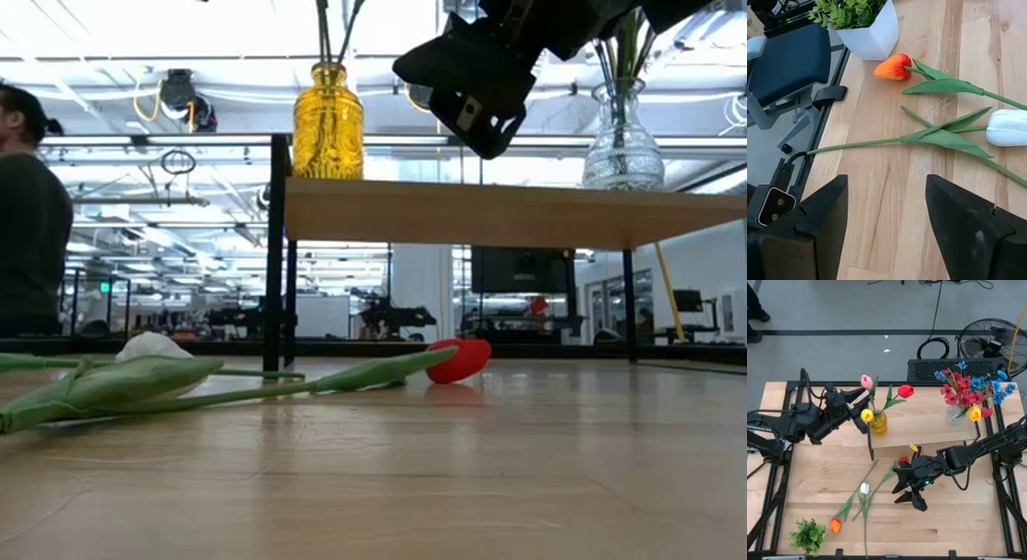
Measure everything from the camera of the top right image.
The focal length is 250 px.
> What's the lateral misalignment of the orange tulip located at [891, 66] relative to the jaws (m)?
Right: 0.03 metres
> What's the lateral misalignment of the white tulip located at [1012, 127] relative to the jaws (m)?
Right: 0.13 metres
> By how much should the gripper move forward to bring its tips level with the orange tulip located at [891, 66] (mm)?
251 millimetres
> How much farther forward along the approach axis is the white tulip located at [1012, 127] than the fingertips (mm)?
119 millimetres
